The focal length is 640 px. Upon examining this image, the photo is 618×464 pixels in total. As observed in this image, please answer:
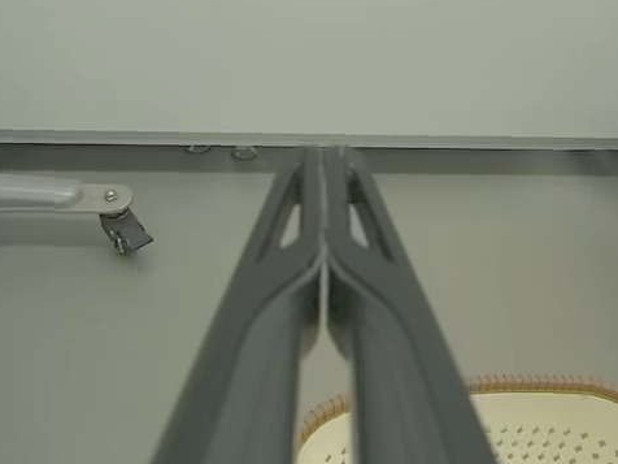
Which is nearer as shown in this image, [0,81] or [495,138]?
[0,81]

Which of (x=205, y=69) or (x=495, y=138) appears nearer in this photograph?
(x=205, y=69)

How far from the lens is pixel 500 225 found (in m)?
0.852

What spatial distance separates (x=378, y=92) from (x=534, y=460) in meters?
0.453

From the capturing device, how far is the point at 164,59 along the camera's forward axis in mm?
746

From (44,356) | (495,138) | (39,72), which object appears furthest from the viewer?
(495,138)

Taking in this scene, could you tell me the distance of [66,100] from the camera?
774mm

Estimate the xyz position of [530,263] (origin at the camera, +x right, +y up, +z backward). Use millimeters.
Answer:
(275, -37, -804)

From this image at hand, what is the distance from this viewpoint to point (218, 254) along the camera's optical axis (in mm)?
779

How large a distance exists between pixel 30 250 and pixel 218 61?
0.318 m

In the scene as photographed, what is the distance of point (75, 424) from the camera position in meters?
0.619

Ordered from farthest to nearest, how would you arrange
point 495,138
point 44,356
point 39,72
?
point 495,138, point 39,72, point 44,356

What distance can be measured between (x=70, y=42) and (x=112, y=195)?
0.189 metres

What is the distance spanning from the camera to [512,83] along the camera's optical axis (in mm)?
808

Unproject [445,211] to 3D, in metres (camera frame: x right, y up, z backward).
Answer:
(0.186, 0.029, -0.865)

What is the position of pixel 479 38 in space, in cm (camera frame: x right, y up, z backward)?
(21.2, 23.7, -75.9)

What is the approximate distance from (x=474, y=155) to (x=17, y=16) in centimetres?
65.8

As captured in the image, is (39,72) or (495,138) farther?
(495,138)

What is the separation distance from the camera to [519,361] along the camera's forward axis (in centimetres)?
69.5

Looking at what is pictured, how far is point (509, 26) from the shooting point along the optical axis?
29.60 inches

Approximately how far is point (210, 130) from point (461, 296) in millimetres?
372

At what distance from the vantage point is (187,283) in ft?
2.440

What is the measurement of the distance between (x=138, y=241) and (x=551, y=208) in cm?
55.0
